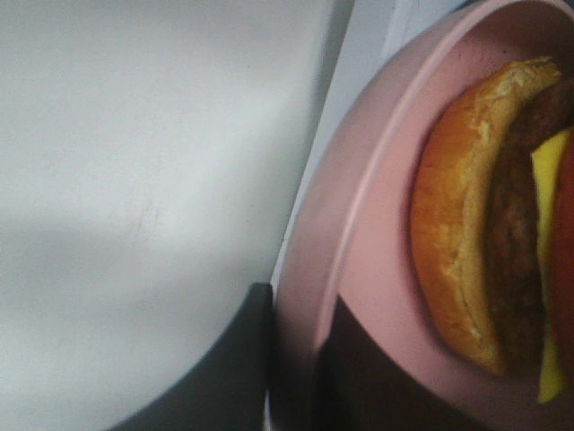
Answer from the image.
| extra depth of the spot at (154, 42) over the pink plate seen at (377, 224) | 3.4 cm |
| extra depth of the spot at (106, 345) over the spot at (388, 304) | 3.3 cm |
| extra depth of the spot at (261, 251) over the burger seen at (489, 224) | 7.4 cm |
